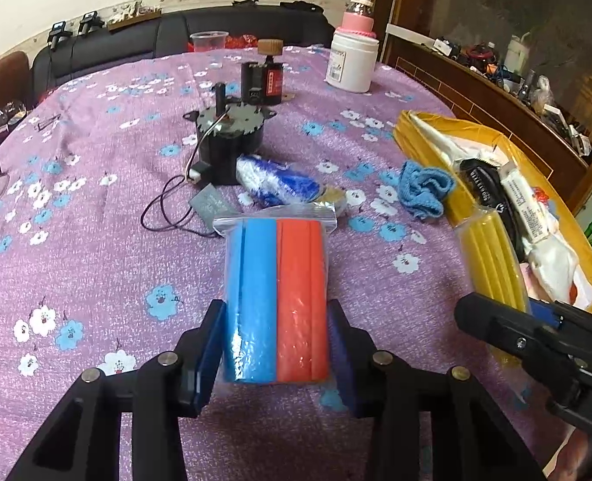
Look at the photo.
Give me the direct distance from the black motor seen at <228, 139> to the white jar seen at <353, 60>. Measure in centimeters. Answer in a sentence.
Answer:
The 3D distance between the black motor seen at <228, 139> and the white jar seen at <353, 60> comes to 33.9 centimeters.
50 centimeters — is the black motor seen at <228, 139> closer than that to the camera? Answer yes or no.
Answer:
yes
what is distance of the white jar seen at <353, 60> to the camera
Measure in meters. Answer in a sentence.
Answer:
The white jar seen at <353, 60> lies at roughly 0.382 meters from the camera.
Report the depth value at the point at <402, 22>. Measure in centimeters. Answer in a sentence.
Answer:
The range from the camera to the point at <402, 22> is 103.3 centimeters.
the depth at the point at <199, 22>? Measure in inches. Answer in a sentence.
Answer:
From where the picture was taken, the point at <199, 22> is about 39.3 inches away.
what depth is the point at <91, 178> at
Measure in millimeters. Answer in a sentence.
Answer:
The point at <91, 178> has a depth from the camera of 208 millimeters.
